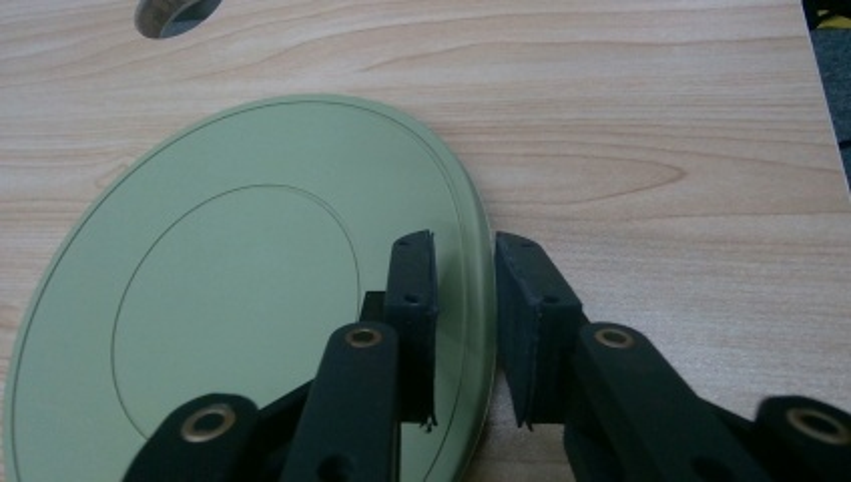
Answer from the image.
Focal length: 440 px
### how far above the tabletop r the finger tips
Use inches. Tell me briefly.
The tips are 0.6 in up.

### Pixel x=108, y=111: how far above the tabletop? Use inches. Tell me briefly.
It's 0.0 in up.

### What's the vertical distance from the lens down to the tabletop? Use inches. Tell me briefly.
It's 4.8 in up.

